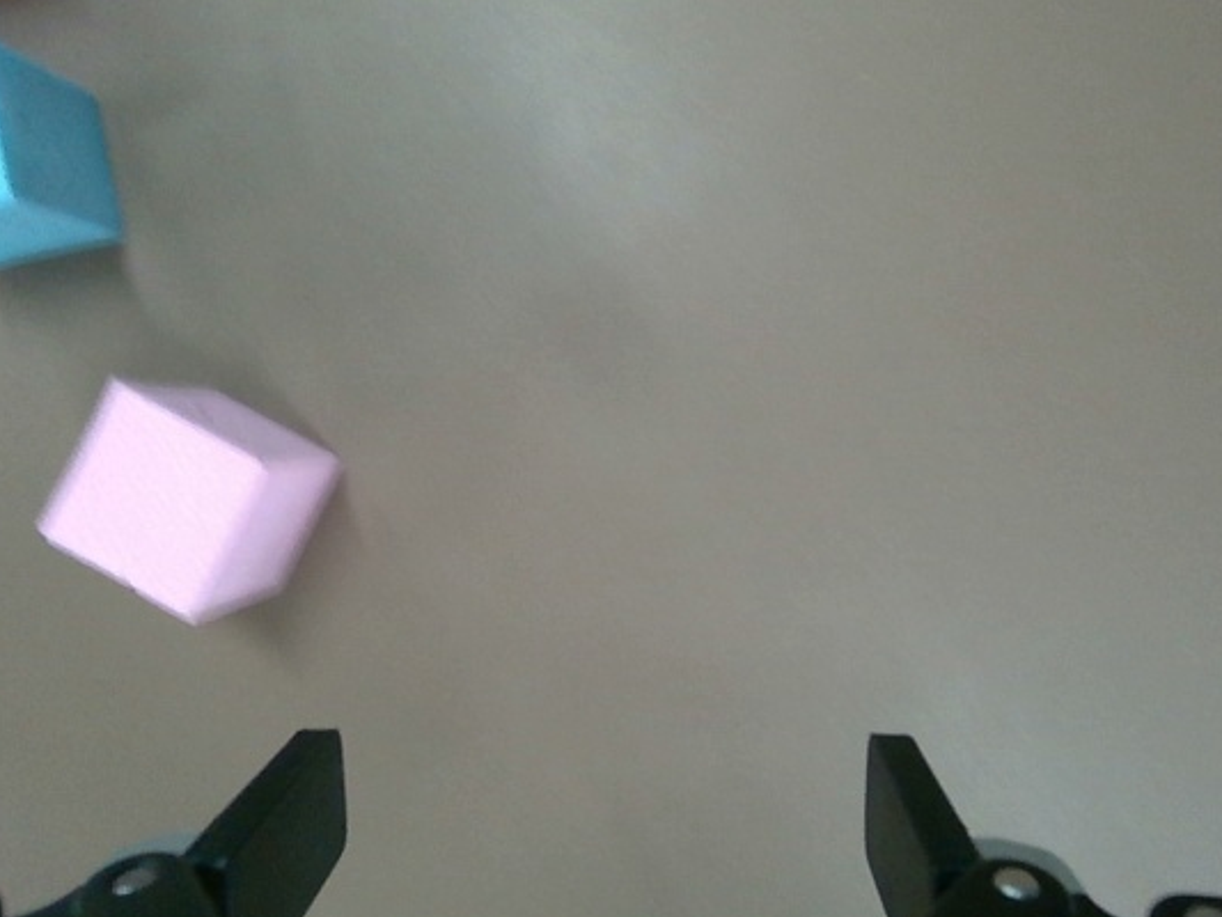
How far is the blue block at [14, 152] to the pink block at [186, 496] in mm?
140 millimetres
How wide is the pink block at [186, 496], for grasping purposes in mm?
86 millimetres
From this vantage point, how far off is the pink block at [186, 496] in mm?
301 millimetres
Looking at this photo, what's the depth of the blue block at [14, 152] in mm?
313 millimetres
